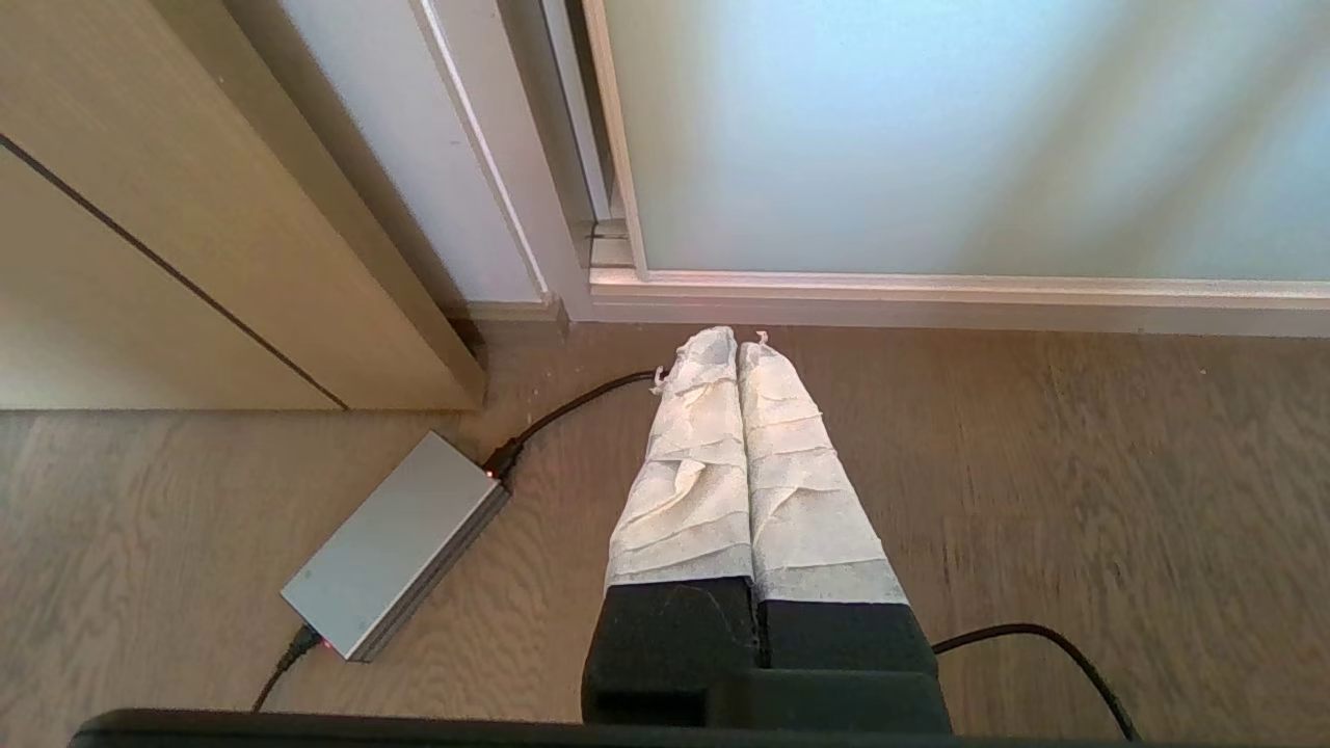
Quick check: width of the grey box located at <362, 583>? Around 4.4 in.
